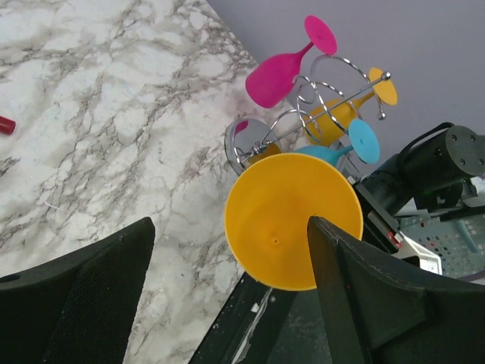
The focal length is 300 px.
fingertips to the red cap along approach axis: 0.232 m.
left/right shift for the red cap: Left 0.305 m.
